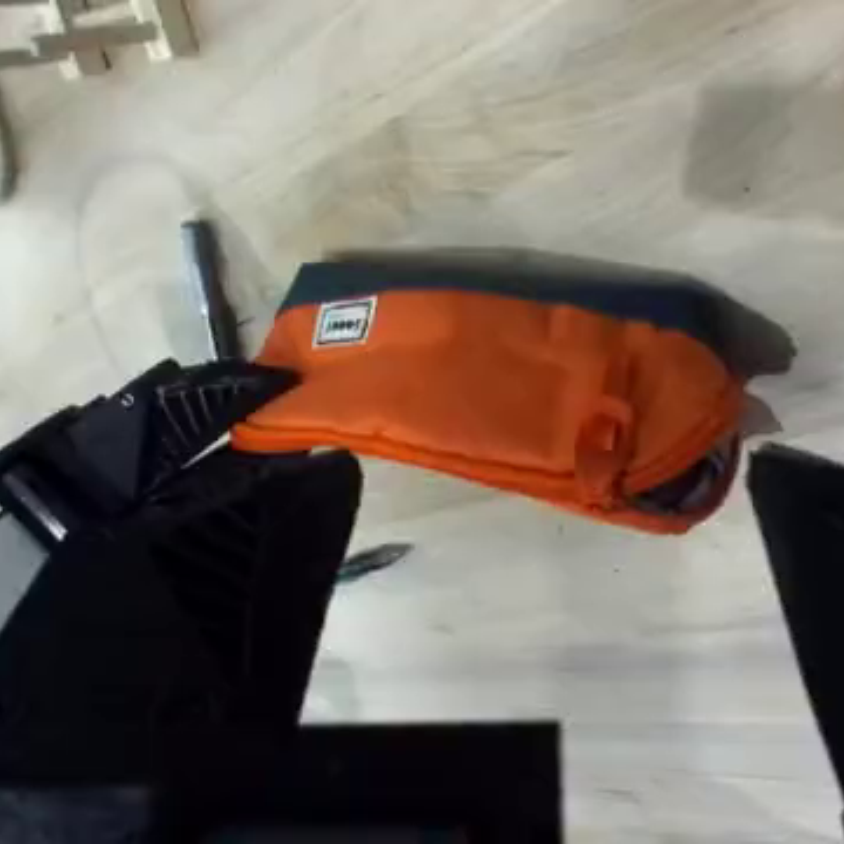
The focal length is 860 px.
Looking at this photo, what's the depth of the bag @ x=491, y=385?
~0.303 m

